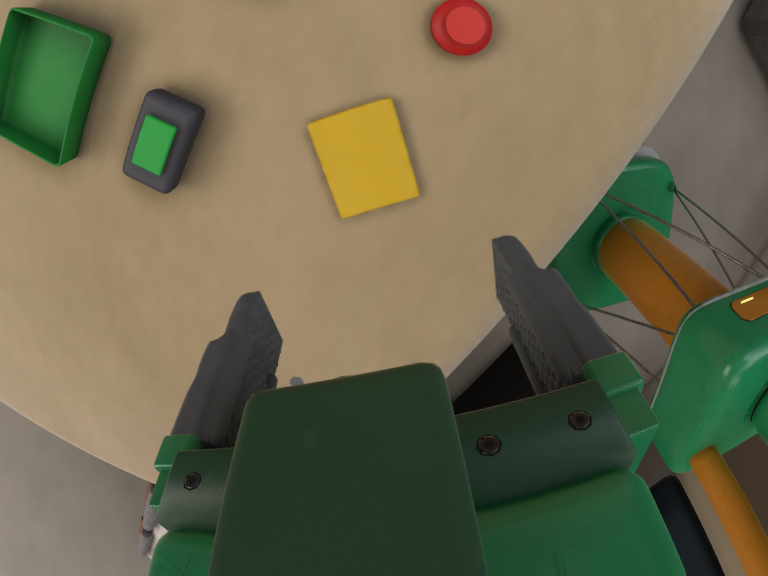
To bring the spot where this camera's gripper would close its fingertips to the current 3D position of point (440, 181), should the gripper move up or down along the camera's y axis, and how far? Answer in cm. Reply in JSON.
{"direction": "up", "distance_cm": 10.5}

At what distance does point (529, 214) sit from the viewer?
1.267 feet

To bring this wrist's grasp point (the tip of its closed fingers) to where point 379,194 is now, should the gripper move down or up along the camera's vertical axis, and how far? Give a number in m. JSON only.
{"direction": "up", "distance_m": 0.090}

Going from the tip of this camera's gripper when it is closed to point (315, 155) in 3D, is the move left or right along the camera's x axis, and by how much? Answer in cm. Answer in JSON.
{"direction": "left", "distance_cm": 6.2}

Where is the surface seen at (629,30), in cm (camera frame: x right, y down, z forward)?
(24.8, -26.0, 27.7)

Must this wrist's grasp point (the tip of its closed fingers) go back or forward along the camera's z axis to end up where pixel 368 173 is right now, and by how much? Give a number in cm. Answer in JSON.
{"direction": "forward", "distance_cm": 19.1}

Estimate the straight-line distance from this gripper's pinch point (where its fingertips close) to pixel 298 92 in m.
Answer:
0.244

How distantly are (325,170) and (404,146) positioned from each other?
0.248ft

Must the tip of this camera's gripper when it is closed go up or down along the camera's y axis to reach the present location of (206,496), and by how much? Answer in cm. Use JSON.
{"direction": "down", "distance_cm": 4.0}

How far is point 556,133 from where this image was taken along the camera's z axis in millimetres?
340

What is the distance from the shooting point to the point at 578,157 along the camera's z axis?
35.3 centimetres

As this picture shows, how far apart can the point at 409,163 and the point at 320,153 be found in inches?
3.23

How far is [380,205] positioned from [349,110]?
96mm

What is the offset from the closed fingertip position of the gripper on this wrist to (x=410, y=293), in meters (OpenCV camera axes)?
(0.031, 0.004, 0.273)

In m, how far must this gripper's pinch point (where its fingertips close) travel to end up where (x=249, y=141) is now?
0.254

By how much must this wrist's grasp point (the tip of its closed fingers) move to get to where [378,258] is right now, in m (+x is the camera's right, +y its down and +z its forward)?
(-0.004, -0.033, 0.247)

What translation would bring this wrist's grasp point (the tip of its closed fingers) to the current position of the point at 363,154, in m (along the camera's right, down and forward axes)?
(-0.017, -0.123, 0.181)

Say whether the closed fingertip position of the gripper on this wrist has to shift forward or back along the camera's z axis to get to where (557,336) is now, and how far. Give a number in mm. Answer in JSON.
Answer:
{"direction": "back", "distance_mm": 63}

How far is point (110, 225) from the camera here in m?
0.361

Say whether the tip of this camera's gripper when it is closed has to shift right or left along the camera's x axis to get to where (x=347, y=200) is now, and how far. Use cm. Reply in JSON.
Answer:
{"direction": "left", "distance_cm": 3.3}
